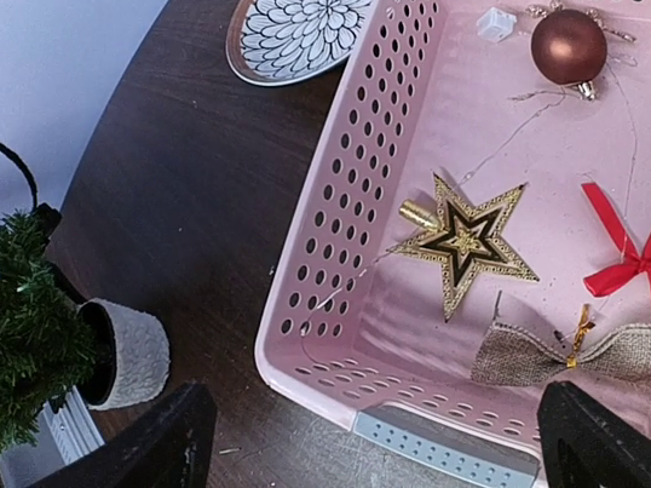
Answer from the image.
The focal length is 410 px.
- Which way is the small red ball from the gripper, left or right?
A. left B. right
- B
- sideways move needed to align with the pink basket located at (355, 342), in millimeters? No need to be exact.
- left: 12 millimeters
- how far forward along the gripper's pointing direction is the pink basket relative to the finger tips
A. 134 millimeters B. 68 millimeters
- A
- By how much should the gripper move forward to bring its tips level with the red ribbon bow located at (604, 282)?
A. 94 millimeters B. 58 millimeters
- A
- What side-to-side motion aligns the claw with the burlap bow located at (513, 360)?
A. right: 77 millimeters B. left: 77 millimeters
- A
- distance camera the burlap bow located at (513, 360)
A. 205 millimeters B. 123 millimeters
- A
